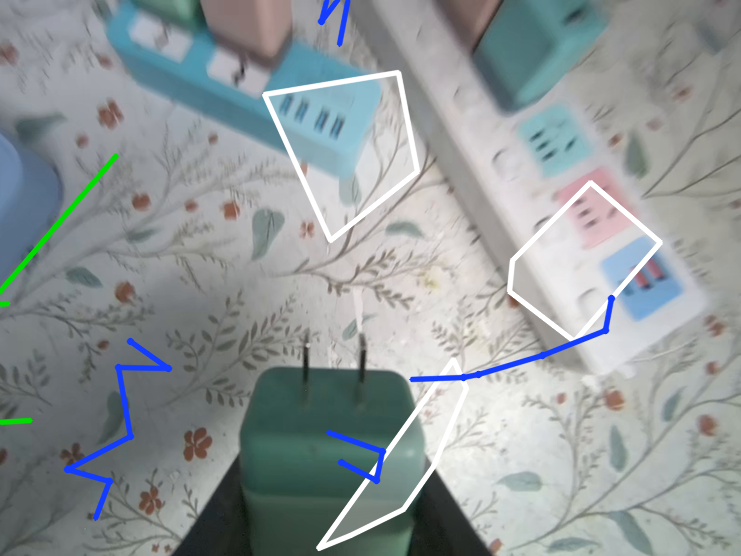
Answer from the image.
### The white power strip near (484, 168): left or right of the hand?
right

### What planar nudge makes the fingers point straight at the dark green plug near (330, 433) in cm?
right: 0.1 cm, up: 3.0 cm

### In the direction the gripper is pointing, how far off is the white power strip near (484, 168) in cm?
11.9 cm

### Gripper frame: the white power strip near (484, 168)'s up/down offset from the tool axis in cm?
up: 6.1 cm

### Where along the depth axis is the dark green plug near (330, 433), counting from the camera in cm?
6.6 cm

